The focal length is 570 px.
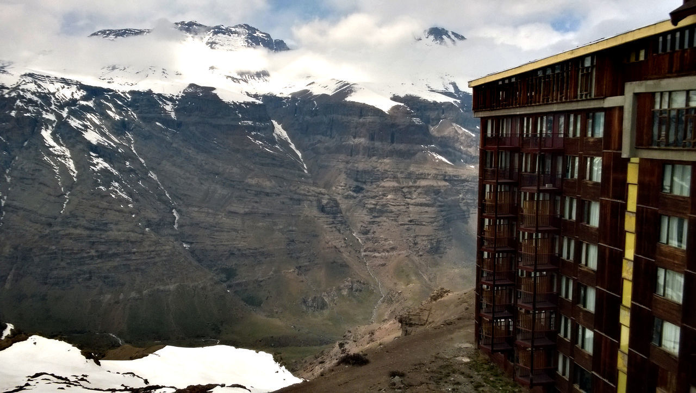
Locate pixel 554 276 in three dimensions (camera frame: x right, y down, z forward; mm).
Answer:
(10764, 4159, 29641)

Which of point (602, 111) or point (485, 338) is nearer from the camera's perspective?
point (602, 111)

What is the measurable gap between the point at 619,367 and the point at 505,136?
14824mm

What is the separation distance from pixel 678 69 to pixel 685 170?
3.74 meters

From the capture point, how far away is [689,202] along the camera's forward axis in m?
20.0

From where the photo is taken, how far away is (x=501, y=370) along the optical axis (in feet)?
113

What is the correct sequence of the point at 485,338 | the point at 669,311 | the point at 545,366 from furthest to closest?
the point at 485,338 → the point at 545,366 → the point at 669,311

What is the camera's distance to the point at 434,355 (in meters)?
38.8

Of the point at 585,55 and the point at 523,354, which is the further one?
the point at 523,354

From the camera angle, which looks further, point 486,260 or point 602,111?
point 486,260

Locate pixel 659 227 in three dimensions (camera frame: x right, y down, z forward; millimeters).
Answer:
(11794, 1172, 21547)

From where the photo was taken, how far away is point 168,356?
54.5 m

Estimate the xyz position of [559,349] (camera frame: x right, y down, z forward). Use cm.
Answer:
(1096, 795, 2955)

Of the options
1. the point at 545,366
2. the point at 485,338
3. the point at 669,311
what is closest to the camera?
the point at 669,311

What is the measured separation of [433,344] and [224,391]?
1524cm

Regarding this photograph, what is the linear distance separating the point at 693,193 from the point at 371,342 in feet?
198

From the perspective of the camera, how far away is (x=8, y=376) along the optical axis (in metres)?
37.0

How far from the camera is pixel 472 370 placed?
35281 millimetres

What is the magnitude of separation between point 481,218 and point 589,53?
563 inches

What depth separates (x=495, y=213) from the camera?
1318 inches

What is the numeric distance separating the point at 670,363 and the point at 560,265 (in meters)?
8.64

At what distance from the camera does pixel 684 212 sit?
20.2 m

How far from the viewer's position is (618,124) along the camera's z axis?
23797mm
